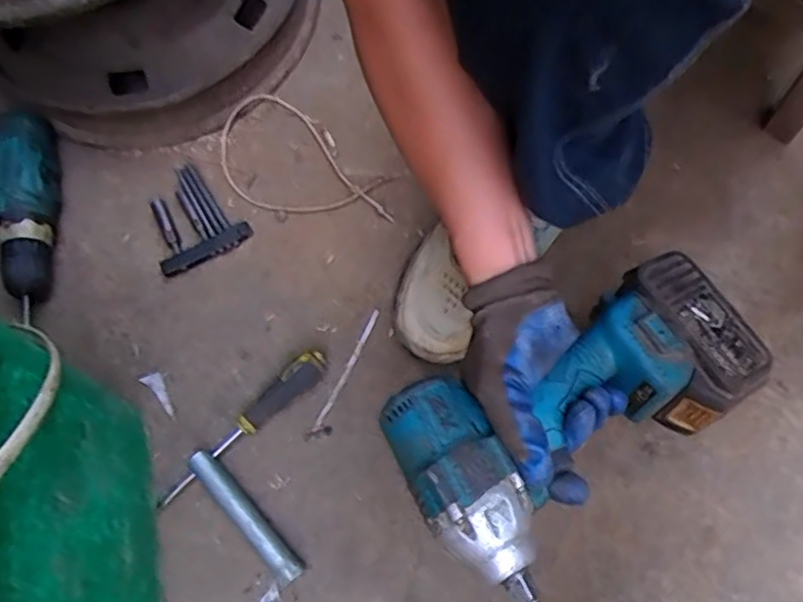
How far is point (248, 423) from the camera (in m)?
0.578
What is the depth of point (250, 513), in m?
0.561
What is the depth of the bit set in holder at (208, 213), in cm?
65.8
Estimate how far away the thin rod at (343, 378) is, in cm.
61.3
